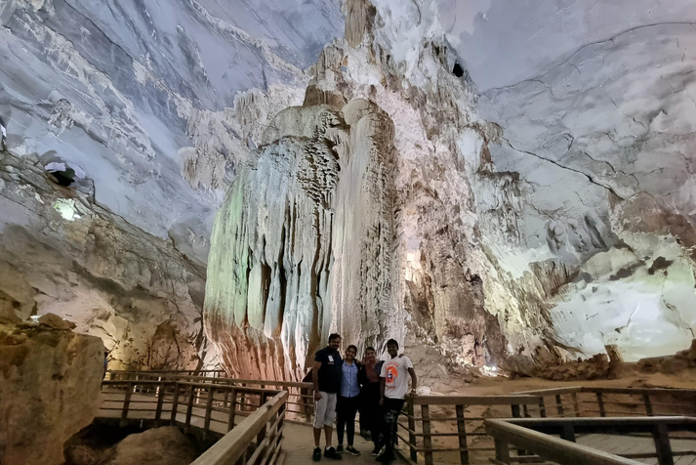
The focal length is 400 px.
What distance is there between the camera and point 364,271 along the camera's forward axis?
699 centimetres

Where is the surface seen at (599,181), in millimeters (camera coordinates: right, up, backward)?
(5182, 1052, -8278)

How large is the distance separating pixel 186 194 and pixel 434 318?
10.4m

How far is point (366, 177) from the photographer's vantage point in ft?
24.8

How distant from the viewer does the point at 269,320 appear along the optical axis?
7724mm

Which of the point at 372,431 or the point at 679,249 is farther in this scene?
the point at 679,249

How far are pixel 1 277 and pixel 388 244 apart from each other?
11.1 meters

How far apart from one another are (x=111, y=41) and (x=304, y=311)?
24.5 feet

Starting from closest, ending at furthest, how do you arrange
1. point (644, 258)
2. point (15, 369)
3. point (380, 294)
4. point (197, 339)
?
point (15, 369), point (380, 294), point (644, 258), point (197, 339)

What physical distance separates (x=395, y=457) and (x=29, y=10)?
10.6 meters

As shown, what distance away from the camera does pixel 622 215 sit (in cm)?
827

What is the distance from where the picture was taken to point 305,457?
4.02 m

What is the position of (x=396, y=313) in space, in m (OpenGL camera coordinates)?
(0.87, -1.43, -7.15)

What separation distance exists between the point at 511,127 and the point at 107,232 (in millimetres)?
12530

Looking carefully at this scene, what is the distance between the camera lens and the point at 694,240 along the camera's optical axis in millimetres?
7520

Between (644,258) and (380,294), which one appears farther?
(644,258)

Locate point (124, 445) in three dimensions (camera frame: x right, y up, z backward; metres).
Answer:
(-3.23, -3.09, -5.86)

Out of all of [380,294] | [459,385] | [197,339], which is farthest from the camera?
[197,339]

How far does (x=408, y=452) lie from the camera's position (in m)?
4.94

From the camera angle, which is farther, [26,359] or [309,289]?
[309,289]

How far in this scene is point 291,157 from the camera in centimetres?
834

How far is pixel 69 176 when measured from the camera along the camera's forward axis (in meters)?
12.7

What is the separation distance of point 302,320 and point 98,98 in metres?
8.18
